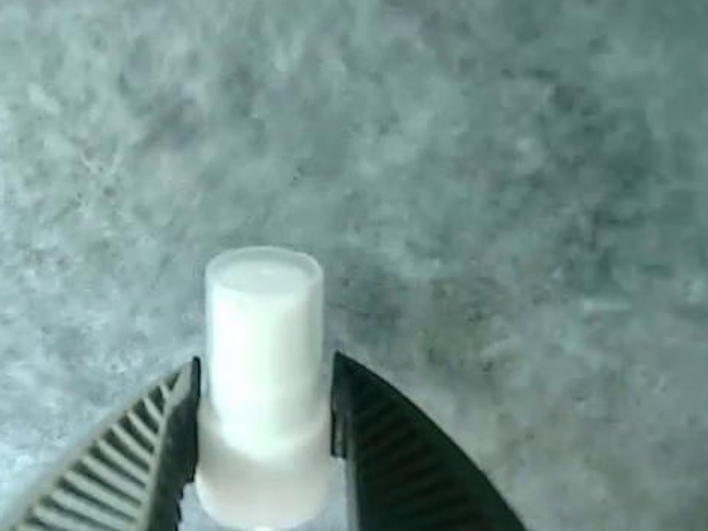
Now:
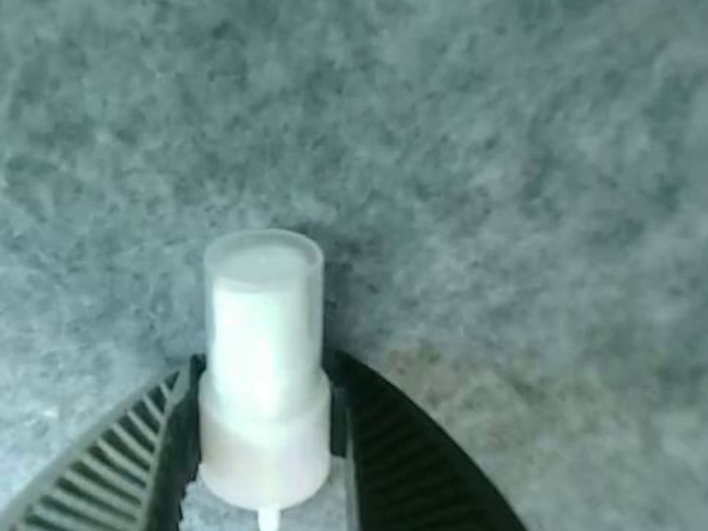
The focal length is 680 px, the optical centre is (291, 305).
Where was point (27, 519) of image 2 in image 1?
on the gripper
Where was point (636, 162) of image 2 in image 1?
[391, 116]
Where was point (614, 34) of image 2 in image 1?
out of view
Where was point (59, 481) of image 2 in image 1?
on the gripper
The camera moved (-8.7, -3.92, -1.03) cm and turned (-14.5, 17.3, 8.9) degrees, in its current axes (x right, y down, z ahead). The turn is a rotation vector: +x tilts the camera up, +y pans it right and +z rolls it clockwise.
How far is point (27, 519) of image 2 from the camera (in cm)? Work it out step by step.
In image 1: it moves with the camera, so can't triangulate
Depth ≈ 9.2 cm
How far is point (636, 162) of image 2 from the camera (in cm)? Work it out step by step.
In image 1: (391, 116)
Lens distortion: small
With the camera's turn undone = (391, 116) rotated by (14.5, -17.3, -8.9) degrees = (134, -90)
Parallax in x = 134 − 636 = -502 px
Pixels from centre = 134 − 291 = -157 px
Depth = (focal length × move right − pixels from centre × move ahead) / parallax = (680 × (-8.7) − (-157) × (-1.03)) / (-502) = (-5916 − 161.71) / (-502) = -6077.71 / (-502) = 12.1 cm
